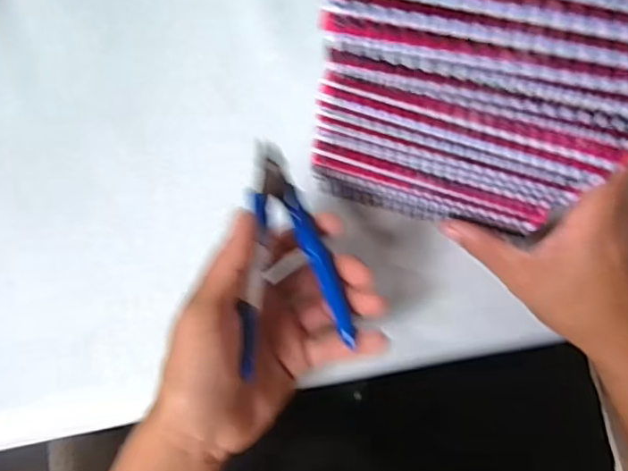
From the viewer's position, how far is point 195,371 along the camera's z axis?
0.846ft

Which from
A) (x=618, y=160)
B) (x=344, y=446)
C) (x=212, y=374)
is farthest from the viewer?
(x=344, y=446)

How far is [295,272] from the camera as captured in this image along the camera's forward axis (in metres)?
0.311

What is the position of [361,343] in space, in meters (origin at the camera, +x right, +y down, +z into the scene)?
(0.025, 0.058, 0.295)

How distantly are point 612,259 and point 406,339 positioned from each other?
0.391ft

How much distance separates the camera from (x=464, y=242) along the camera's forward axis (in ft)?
1.044

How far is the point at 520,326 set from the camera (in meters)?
0.331

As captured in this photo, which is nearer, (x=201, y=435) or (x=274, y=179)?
(x=201, y=435)

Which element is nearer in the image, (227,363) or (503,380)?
(227,363)

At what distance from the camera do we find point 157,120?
0.369 meters

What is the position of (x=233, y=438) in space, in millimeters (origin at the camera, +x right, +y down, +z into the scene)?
(-40, 100, 274)

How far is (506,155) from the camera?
25.2 cm

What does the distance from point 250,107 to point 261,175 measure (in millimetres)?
78

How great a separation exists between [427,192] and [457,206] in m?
0.020

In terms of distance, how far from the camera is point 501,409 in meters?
0.431

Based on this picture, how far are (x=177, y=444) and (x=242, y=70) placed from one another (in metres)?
0.235

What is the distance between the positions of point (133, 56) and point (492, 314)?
0.289 meters

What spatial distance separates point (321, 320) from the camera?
31.1cm

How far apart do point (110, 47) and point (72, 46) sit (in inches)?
1.05

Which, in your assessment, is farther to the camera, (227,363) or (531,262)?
(531,262)

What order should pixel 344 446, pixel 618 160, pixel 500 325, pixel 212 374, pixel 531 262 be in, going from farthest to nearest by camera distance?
pixel 344 446, pixel 500 325, pixel 531 262, pixel 212 374, pixel 618 160

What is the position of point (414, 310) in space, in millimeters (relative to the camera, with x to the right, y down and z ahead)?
(61, 46, 337)

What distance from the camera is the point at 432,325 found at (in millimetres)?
336
